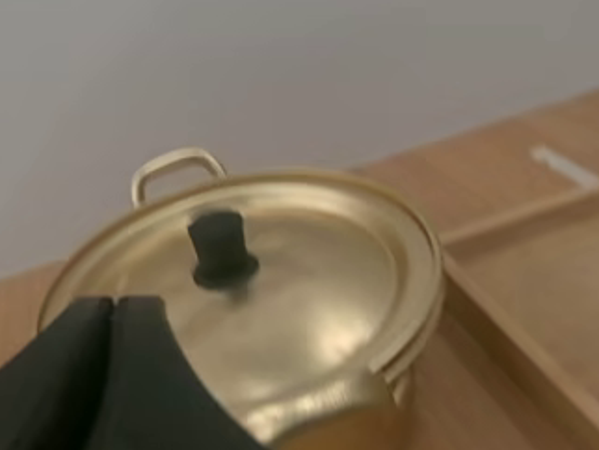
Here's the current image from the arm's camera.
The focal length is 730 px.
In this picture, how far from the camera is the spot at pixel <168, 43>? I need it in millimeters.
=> Looks like 453 mm.
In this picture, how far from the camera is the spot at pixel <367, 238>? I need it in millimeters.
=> Looks like 319 mm.
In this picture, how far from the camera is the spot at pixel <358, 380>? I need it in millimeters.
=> Looks like 214 mm.
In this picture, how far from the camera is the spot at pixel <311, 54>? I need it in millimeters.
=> Looks like 490 mm.
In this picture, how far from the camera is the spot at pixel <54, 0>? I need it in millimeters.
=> Looks like 417 mm.
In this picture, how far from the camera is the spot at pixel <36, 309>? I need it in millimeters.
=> Looks like 443 mm.
